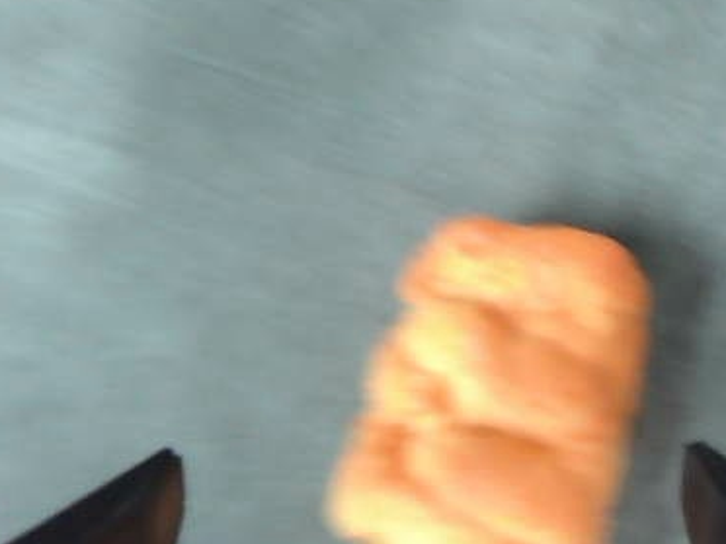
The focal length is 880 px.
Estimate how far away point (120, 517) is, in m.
0.101
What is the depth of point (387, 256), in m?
0.236
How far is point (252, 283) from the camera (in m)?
0.247
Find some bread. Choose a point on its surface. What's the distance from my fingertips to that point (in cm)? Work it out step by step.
Where the fingertips would meet: pixel (438, 475), depth: about 12.3 cm
Bread: pixel (484, 470), depth: about 17.0 cm
Ahead = object depth - fingertip depth = 17.0 - 12.3 = 4.7 cm
Right of the fingertips: about 0.9 cm
Down from the fingertips: about 1.0 cm
Total distance = sqrt(ahead^2 + right^2 + down^2) = sqrt(4.7^2 + 0.9^2 + 1.0^2) = 4.9 cm
